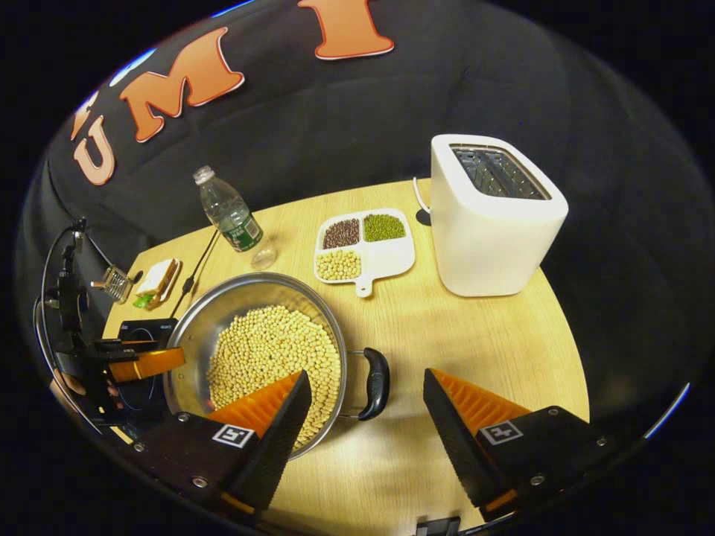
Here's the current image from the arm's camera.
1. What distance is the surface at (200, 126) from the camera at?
14.9 in
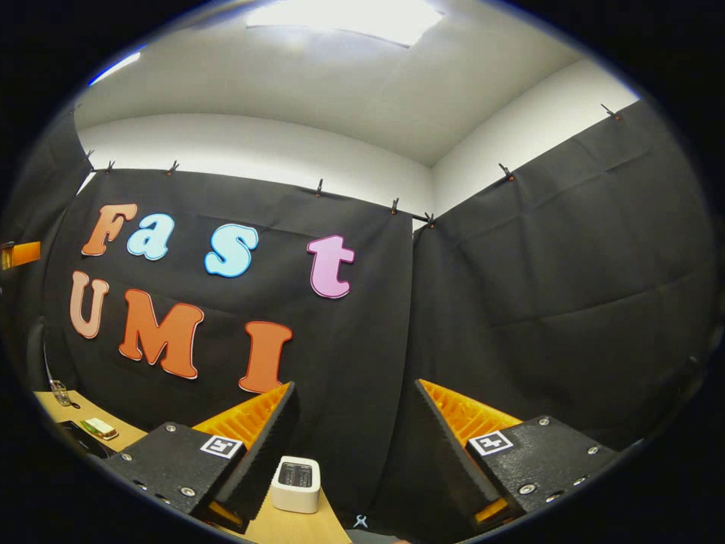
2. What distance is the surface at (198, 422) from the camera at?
22.5 in
